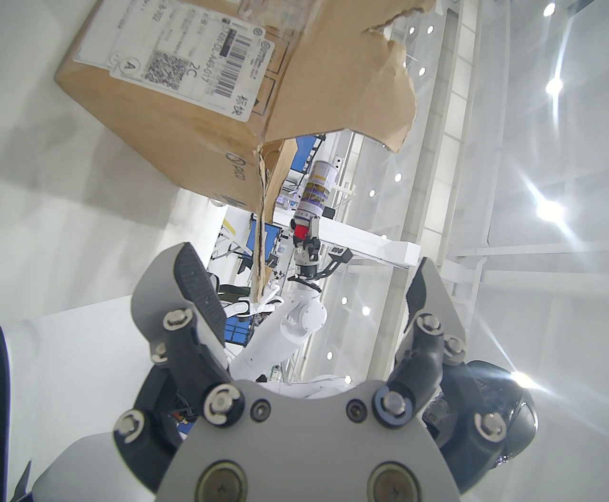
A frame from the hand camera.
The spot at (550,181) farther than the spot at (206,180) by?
302.6 centimetres

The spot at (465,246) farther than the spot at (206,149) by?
452.6 centimetres

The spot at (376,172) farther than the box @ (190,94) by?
630.2 centimetres

